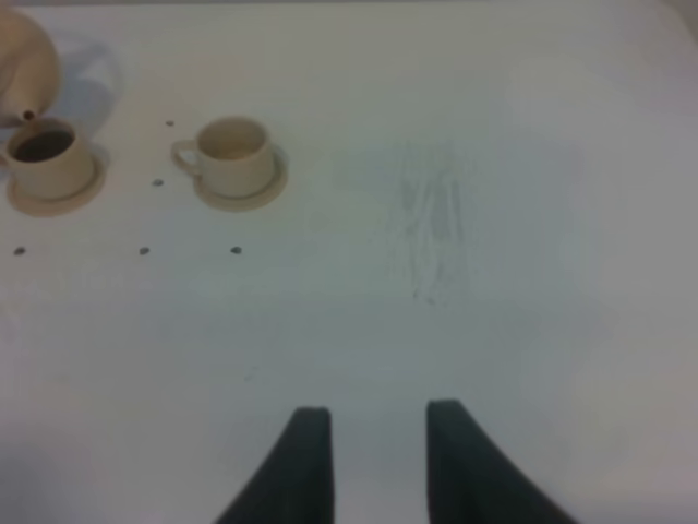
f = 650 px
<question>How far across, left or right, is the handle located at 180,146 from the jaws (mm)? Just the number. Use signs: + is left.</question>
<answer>+132</answer>
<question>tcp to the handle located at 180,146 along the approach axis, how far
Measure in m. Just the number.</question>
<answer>0.411</answer>
